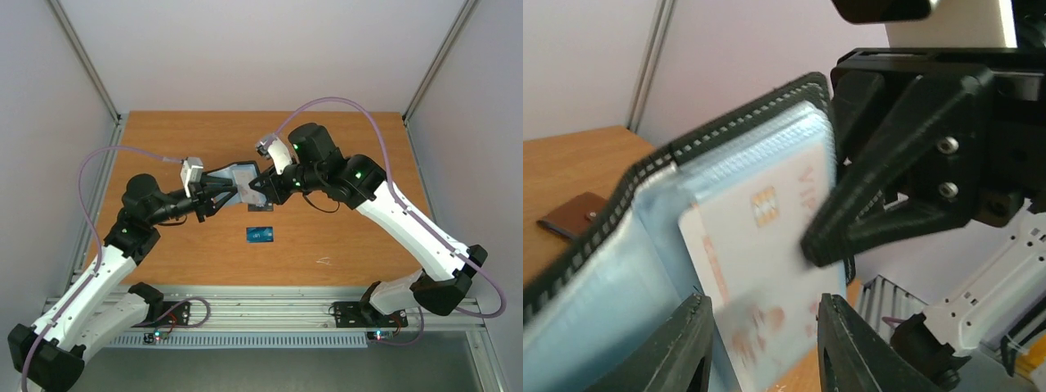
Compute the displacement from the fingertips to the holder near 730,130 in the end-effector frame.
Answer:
Left: 10 mm, then up: 43 mm, then forward: 28 mm.
